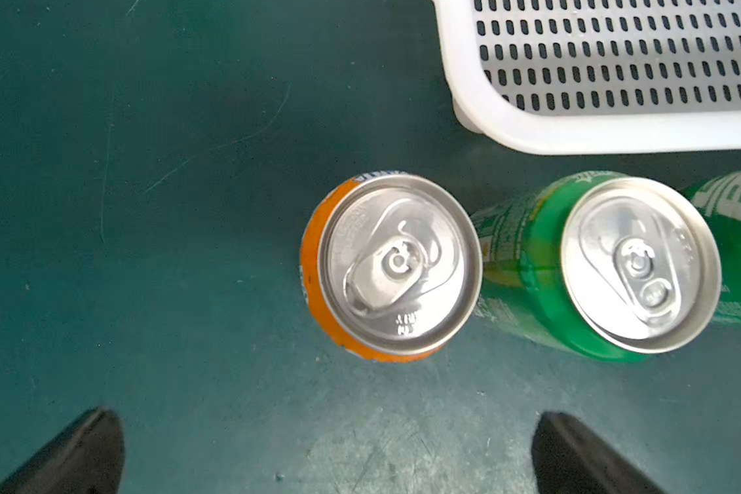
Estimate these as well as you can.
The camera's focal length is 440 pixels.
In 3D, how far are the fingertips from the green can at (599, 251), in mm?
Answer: 109
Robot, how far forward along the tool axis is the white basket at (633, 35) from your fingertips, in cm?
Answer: 22.8
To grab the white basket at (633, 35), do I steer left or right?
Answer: right
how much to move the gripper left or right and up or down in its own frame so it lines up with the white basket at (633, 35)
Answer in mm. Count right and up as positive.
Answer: 195, 43
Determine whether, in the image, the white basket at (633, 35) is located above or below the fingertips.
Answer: above
